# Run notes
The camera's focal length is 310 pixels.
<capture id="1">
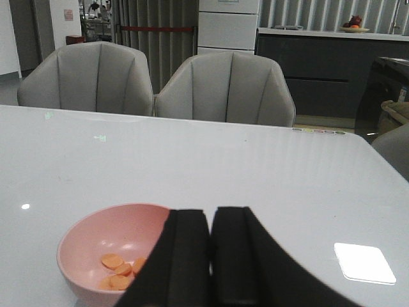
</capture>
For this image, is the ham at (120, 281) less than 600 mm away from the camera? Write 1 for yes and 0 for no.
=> 1
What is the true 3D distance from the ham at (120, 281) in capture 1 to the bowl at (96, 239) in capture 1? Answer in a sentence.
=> distance from the ham at (120, 281) in capture 1 to the bowl at (96, 239) in capture 1 is roughly 60 mm
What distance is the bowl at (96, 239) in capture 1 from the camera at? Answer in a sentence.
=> The distance between the lens and the bowl at (96, 239) in capture 1 is 359 mm.
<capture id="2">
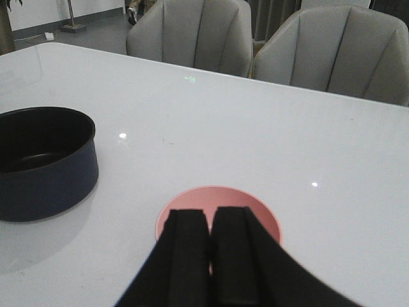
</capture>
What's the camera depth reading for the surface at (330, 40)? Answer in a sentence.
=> From the viewpoint of this photo, the surface at (330, 40) is 1027 mm away.
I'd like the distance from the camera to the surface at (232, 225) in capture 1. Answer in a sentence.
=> Measured from the camera, the surface at (232, 225) in capture 1 is 104 mm away.
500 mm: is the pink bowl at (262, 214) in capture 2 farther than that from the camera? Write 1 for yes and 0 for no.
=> 0
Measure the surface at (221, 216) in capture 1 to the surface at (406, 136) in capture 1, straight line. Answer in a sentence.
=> From the surface at (221, 216) in capture 1 to the surface at (406, 136) in capture 1 it is 745 mm.
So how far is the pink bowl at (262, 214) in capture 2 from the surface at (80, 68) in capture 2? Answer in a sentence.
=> The distance from the pink bowl at (262, 214) in capture 2 to the surface at (80, 68) in capture 2 is 731 mm.
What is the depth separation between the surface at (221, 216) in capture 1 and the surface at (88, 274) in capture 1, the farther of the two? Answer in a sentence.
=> Along the depth axis, the surface at (88, 274) in capture 1 lies beyond the surface at (221, 216) in capture 1 by 224 mm.
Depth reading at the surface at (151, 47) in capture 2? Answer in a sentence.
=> The surface at (151, 47) in capture 2 appears at a camera distance of 1193 mm.
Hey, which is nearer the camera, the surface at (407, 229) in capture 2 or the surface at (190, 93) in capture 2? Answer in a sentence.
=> For the surface at (407, 229) in capture 2 versus the surface at (190, 93) in capture 2, closer to the camera is the surface at (407, 229) in capture 2.
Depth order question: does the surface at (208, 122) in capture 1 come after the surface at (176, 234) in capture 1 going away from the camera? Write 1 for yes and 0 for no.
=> 1
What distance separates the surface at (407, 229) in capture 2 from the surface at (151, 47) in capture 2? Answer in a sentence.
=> The Euclidean distance from the surface at (407, 229) in capture 2 to the surface at (151, 47) in capture 2 measures 1020 mm.
